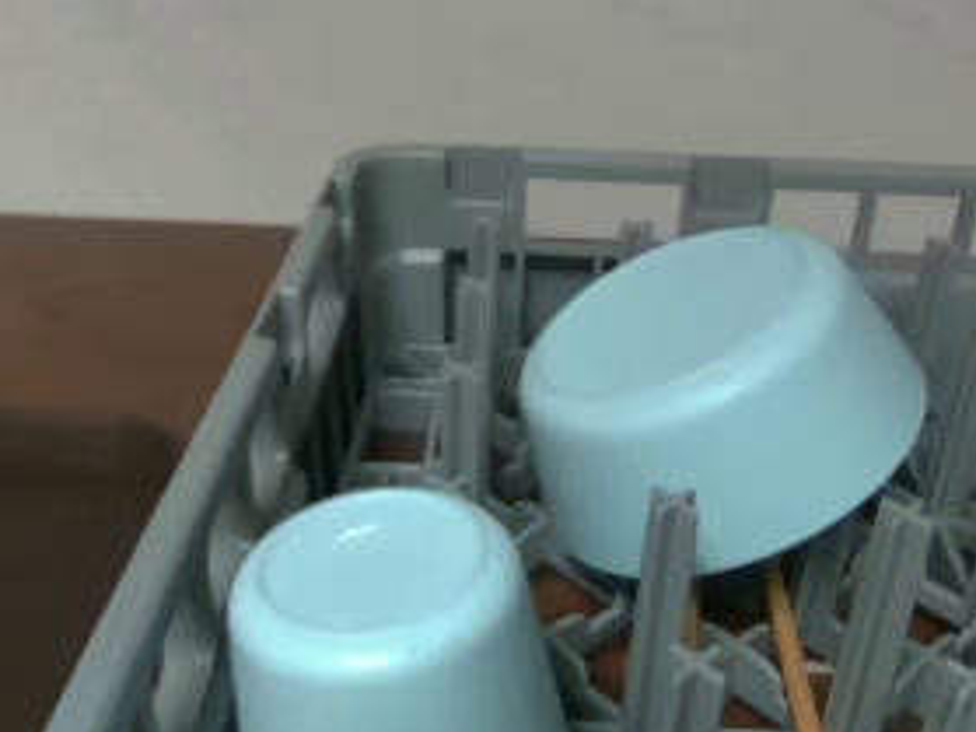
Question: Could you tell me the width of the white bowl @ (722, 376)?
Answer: About 10.2 centimetres

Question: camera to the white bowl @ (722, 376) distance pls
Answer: About 28.0 centimetres

